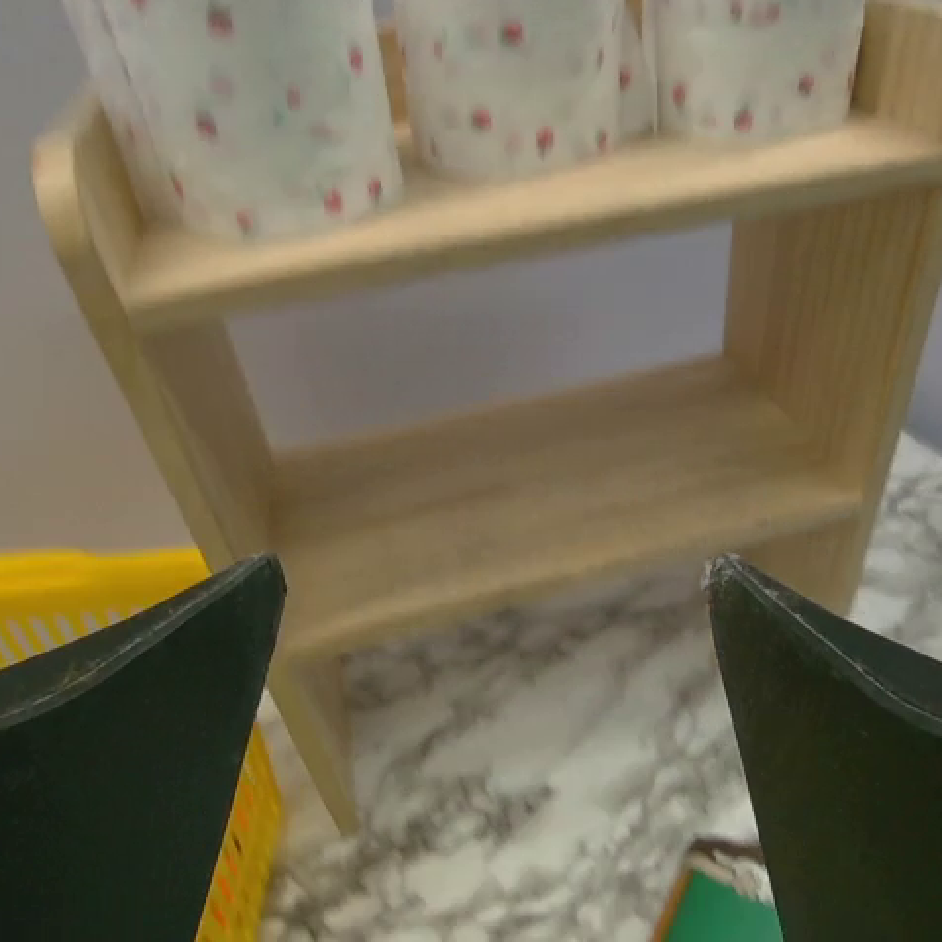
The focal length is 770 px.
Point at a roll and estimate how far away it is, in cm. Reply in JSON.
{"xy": [248, 108], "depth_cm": 29.4}
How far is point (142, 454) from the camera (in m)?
0.633
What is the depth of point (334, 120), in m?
0.311
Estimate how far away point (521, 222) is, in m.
0.322
